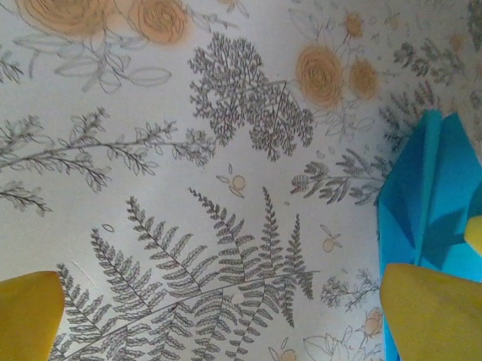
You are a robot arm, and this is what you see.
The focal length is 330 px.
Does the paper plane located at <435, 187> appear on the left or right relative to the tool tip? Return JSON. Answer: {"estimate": "right"}
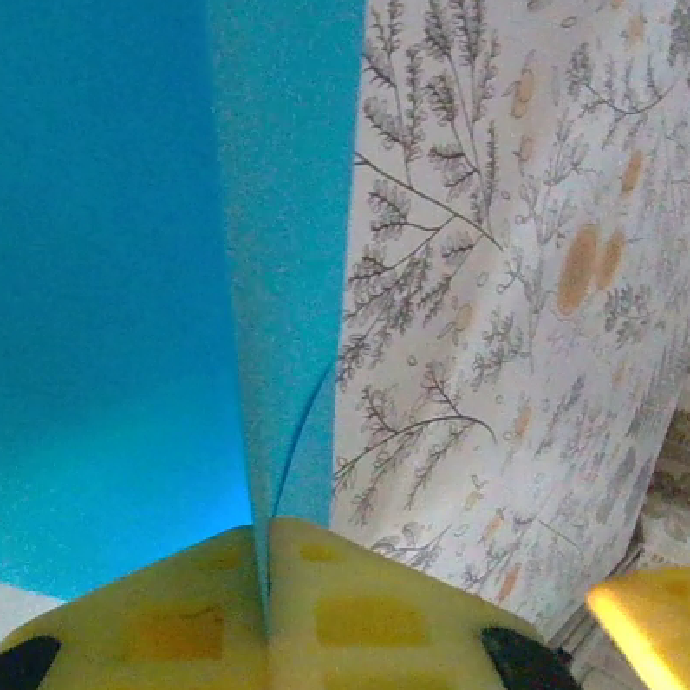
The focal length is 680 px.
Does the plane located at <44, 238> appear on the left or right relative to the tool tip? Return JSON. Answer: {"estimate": "left"}
